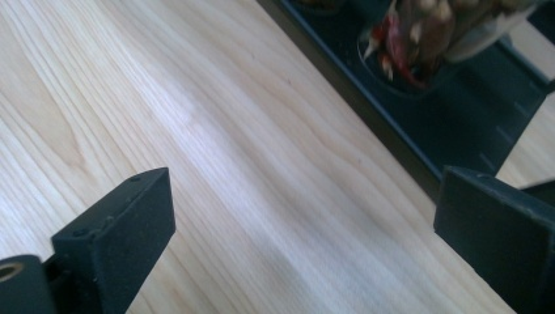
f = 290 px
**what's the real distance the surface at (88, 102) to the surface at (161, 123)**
34mm.

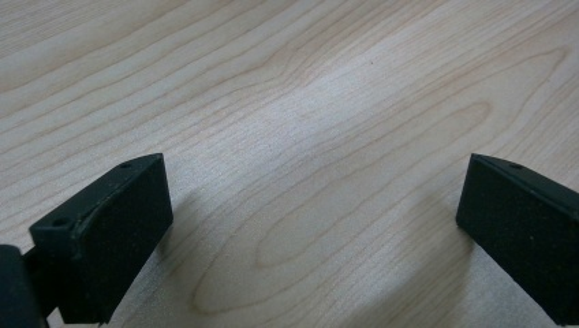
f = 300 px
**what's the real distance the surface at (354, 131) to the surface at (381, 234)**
37mm.

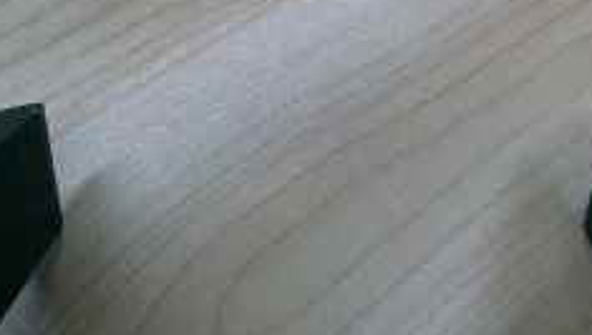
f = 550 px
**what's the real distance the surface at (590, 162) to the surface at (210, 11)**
79mm.

